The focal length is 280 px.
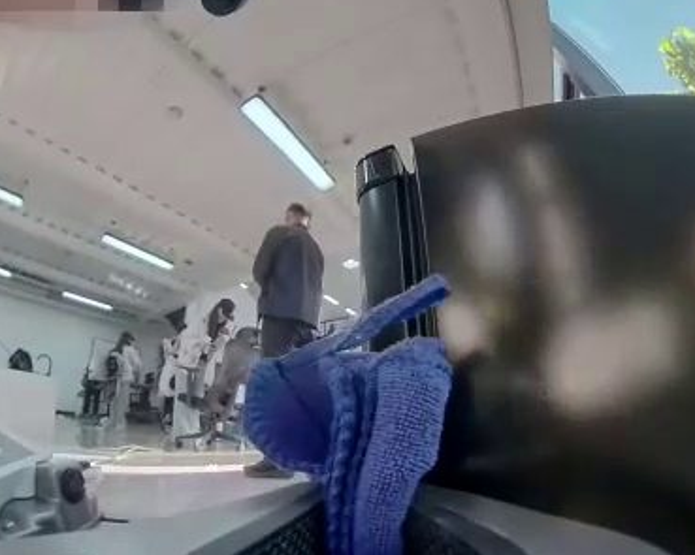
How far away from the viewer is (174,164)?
3006 millimetres

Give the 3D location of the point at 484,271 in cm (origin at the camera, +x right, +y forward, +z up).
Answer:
(6.0, 11.7, 0.4)

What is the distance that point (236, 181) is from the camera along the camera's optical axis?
3363 mm

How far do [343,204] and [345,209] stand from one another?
9.9cm

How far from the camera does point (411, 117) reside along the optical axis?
2.67 metres

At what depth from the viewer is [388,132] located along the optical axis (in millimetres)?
2831

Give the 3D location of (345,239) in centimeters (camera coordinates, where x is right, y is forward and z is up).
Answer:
(-2.9, 426.0, 56.4)

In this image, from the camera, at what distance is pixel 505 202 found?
12.2 cm

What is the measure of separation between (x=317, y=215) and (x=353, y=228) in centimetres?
52.7

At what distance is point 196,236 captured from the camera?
423.4 cm

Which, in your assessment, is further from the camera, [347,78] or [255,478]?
[347,78]

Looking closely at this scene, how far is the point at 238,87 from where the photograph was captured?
2316mm

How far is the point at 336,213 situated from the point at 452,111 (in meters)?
1.82

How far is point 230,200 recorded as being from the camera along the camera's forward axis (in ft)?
11.98

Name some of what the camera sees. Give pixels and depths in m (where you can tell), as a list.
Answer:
- black mini fridge (654,307)
- blue cloth (349,478): 0.069 m

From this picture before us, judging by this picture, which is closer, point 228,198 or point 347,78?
point 347,78

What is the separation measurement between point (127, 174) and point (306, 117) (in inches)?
90.00

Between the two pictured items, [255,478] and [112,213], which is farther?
[112,213]
